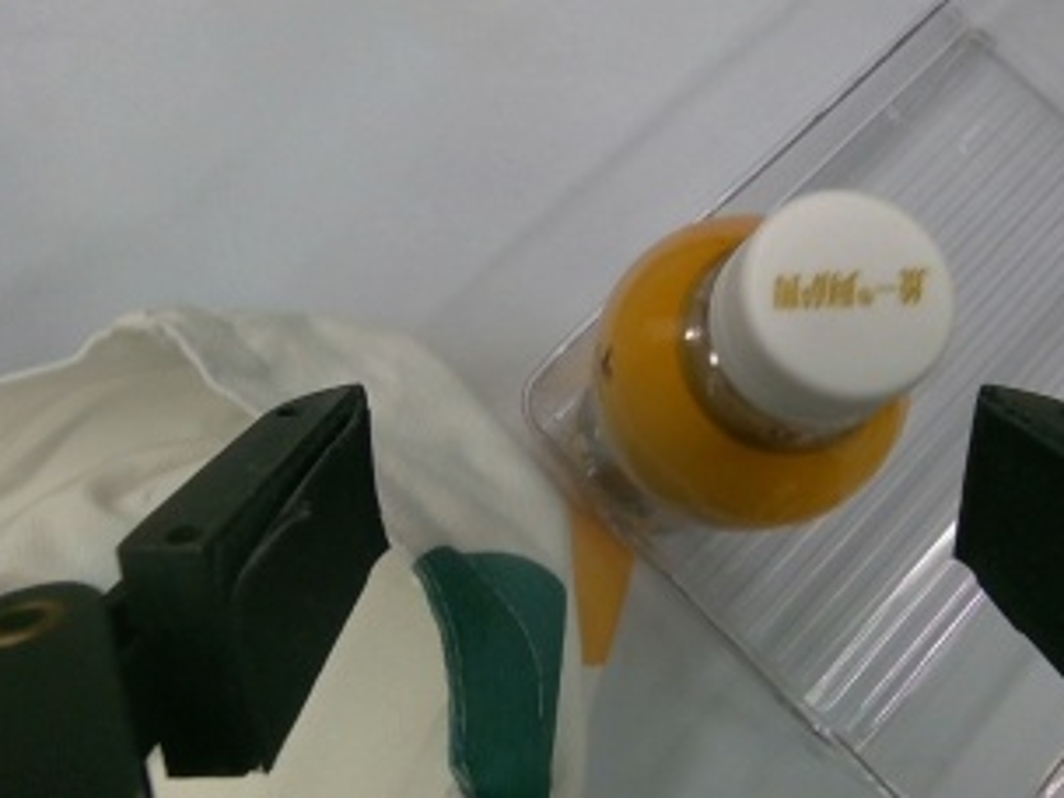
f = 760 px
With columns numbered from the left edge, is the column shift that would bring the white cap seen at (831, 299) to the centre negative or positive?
Negative.
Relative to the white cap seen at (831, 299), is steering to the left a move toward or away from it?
Away from.
